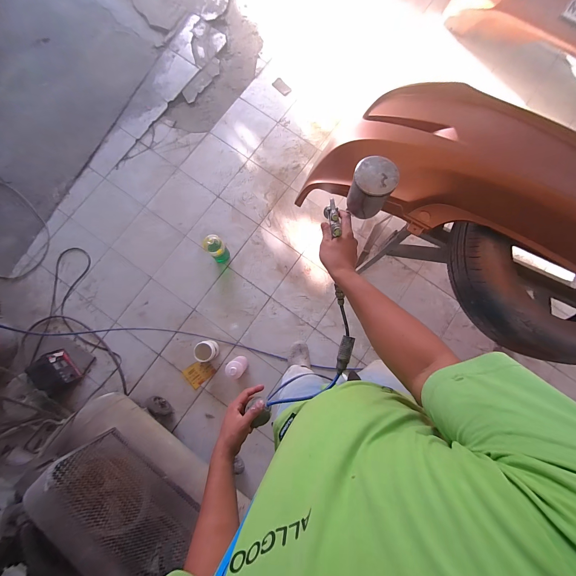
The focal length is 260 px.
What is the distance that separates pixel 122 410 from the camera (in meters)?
1.095

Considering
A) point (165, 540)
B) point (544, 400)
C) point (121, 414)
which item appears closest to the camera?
point (544, 400)

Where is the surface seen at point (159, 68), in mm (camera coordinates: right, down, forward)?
(-911, -1550, 1857)

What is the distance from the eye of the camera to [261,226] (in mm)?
1590

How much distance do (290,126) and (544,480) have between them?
2.008 metres

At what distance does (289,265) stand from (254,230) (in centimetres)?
30.3

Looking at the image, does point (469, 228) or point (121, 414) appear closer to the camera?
point (469, 228)

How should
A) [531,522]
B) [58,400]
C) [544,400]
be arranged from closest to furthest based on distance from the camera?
[531,522]
[544,400]
[58,400]

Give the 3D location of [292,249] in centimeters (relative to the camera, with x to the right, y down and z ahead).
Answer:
(2.7, -23.5, 158.0)

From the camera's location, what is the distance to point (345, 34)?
1.966 metres

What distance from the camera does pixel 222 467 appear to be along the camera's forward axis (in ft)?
1.662

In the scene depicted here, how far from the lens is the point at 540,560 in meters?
0.147

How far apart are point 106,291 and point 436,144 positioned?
1.732 m

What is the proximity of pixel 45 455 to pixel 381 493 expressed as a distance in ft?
3.758

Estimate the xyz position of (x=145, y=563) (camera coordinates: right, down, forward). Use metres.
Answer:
(-0.392, 0.758, 0.722)

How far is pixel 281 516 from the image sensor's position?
0.830 feet

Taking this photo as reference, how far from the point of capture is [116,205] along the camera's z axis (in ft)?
5.202

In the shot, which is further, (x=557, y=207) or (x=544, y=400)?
(x=557, y=207)

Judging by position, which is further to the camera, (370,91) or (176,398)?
(370,91)

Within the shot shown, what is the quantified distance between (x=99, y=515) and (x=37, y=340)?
127.9cm

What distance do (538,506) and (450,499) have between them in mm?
51

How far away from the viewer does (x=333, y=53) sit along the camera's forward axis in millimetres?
1919

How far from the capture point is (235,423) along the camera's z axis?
0.539 m
